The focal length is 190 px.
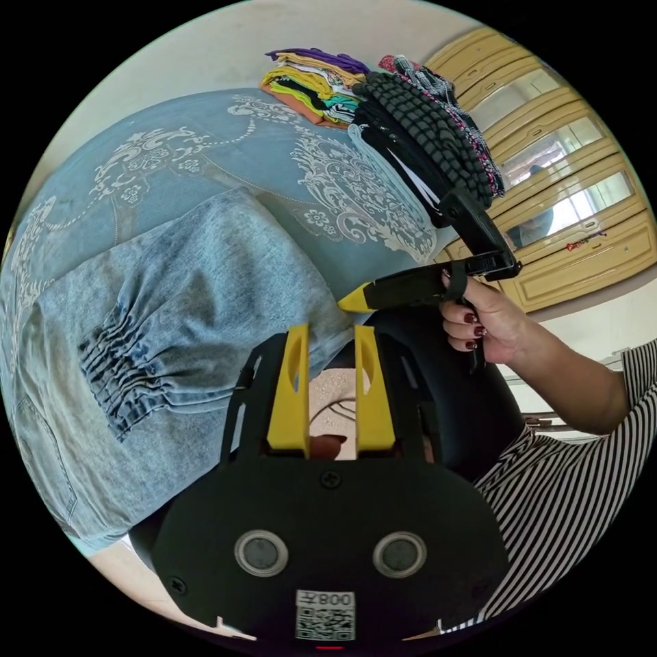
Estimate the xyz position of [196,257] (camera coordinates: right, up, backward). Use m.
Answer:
(-0.157, 0.089, -0.179)

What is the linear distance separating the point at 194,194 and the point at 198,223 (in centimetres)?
10.7

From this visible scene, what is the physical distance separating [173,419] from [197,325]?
10.1 centimetres

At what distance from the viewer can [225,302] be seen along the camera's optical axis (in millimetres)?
184

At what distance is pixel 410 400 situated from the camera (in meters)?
0.08

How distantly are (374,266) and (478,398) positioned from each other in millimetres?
273

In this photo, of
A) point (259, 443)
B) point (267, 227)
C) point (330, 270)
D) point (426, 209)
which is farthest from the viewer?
point (426, 209)

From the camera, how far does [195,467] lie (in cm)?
13.5

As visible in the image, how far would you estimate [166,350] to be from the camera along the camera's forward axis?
0.15 m

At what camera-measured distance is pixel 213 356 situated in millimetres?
175

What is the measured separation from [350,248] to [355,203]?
0.13 m

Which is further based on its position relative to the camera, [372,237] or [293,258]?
[372,237]

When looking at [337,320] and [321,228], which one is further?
[321,228]

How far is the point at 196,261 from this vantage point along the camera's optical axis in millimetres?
179

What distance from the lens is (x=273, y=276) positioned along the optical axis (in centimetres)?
20.4

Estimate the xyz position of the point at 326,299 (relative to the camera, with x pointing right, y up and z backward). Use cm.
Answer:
(-0.7, 4.0, -21.4)

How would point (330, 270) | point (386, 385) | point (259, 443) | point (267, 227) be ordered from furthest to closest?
point (330, 270) → point (267, 227) → point (386, 385) → point (259, 443)

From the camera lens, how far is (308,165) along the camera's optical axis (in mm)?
315

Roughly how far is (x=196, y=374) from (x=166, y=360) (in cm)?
3.5

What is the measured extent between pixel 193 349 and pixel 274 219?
0.595 feet

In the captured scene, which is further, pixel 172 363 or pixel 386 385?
pixel 172 363

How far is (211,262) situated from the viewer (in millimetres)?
183

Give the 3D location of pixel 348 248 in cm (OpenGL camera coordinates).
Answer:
(2.7, 14.2, -30.0)
